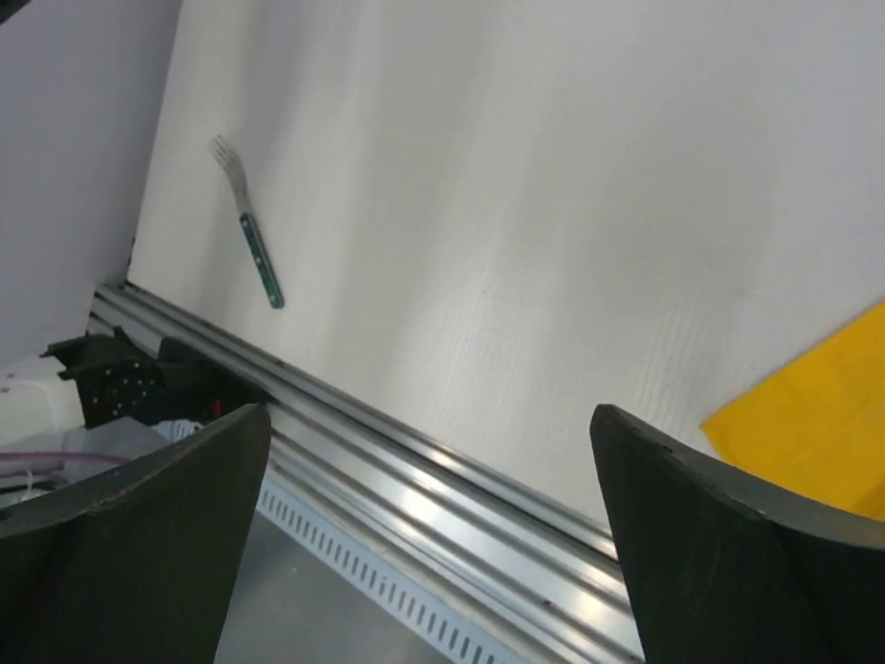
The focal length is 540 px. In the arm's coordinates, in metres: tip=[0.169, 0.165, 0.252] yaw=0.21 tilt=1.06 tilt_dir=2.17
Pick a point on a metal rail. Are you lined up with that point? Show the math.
Metal rail: at (520, 563)
Spot straight below the gripper: (638, 390)
Offset right in the image ≈ -0.088 m
Offset up in the image ≈ -0.129 m
Image right, in the arm's axes = (cos(yaw), sin(yaw)) = (cos(0.21), sin(0.21)) = (0.978, 0.208)
Image up, in the arm's axes = (-sin(yaw), cos(yaw)) = (-0.208, 0.978)
Move = offset right * image right + offset up * image up = -0.088 * (0.978, 0.208) + (-0.129) * (-0.208, 0.978) = (-0.059, -0.144) m
Target = tip + move = (0.169, 0.165) + (-0.059, -0.144) = (0.110, 0.021) m
Distance to move = sqrt((-0.059)^2 + (-0.144)^2) = 0.156 m
Lined up (within 0.02 m)? 0.156 >= 0.02, so no
